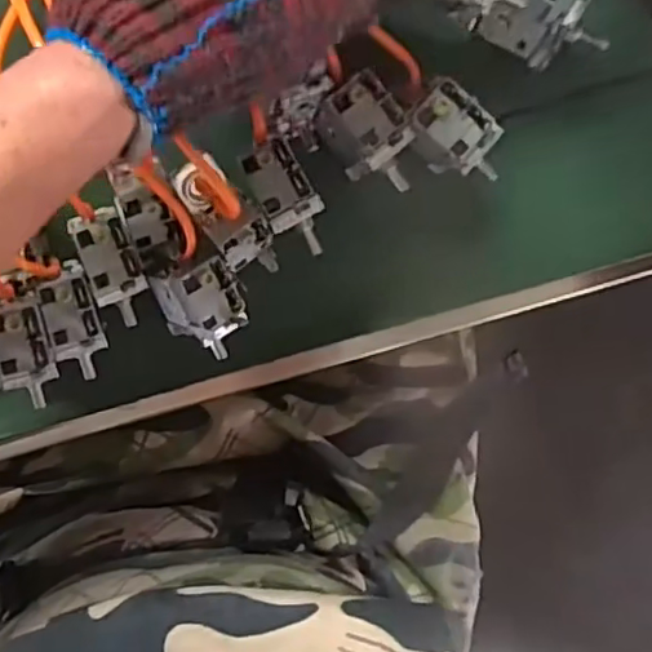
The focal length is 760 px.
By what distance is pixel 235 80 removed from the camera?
23.6 cm

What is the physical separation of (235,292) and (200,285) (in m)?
0.019

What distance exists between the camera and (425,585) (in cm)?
45.9

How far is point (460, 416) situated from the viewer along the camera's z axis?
0.496 metres

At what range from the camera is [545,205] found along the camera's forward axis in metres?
0.443

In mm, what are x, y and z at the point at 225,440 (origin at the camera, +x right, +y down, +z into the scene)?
(-61, 65, 424)

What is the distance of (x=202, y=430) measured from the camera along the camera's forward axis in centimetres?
42.0

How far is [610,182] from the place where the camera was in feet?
1.488

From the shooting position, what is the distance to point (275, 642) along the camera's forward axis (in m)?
0.265

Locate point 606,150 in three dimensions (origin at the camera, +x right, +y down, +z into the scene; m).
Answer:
(0.145, -0.095, 0.447)

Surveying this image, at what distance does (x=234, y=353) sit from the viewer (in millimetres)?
396

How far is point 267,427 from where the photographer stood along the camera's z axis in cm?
42.9

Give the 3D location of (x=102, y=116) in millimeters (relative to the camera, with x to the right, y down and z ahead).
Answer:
(-70, -64, 224)
